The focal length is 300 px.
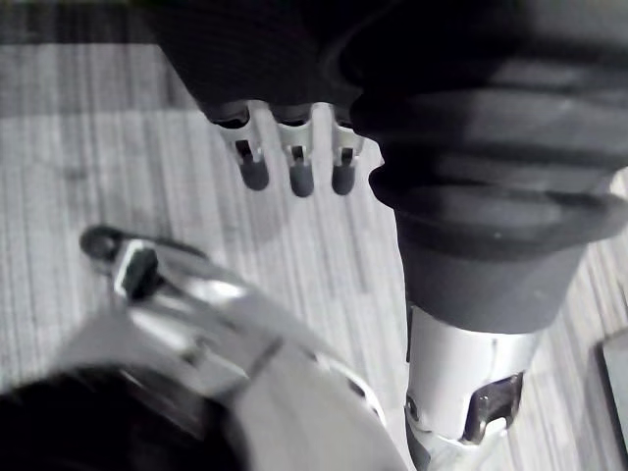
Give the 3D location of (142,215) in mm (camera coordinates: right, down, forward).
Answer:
(-322, -54, 528)

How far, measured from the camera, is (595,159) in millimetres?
69

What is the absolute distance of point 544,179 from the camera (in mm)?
55

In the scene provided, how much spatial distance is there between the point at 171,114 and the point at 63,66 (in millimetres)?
196

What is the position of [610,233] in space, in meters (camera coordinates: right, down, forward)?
(0.061, -0.003, 0.061)

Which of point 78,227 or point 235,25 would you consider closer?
point 235,25

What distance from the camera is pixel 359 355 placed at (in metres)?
0.598

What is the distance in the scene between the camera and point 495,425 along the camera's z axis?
12.5 centimetres

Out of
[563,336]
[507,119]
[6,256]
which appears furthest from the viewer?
[563,336]

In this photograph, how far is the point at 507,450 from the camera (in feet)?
2.118

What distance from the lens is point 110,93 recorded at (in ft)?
1.741

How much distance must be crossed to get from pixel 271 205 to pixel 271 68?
0.499 m

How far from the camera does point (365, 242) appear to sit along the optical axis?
2.063 ft

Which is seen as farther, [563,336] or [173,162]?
[563,336]

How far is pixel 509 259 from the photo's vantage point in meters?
0.060

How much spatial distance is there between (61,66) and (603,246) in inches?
50.60

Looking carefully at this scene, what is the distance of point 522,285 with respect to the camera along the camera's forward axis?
0.066m

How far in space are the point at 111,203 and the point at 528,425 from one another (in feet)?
3.228

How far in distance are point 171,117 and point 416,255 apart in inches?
24.46

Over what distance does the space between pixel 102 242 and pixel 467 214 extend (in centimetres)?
61.7

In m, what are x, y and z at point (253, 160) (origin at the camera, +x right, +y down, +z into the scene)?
(-0.045, -0.056, 0.193)

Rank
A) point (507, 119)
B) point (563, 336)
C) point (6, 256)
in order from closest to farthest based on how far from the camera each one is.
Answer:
point (507, 119)
point (6, 256)
point (563, 336)

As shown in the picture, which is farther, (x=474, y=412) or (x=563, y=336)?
(x=563, y=336)
